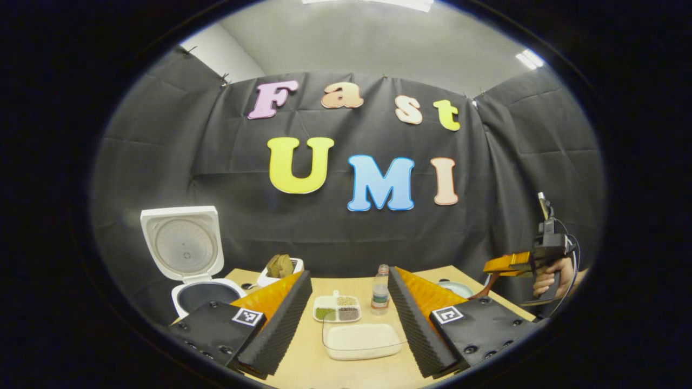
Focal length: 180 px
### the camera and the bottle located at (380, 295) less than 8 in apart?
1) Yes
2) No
2)

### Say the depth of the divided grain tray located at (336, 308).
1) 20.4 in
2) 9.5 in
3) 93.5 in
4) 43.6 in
1)

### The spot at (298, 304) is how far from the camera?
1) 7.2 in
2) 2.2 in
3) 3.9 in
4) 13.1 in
3)

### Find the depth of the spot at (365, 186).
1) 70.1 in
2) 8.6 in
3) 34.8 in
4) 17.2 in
3)

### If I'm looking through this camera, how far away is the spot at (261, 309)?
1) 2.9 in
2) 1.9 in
1)

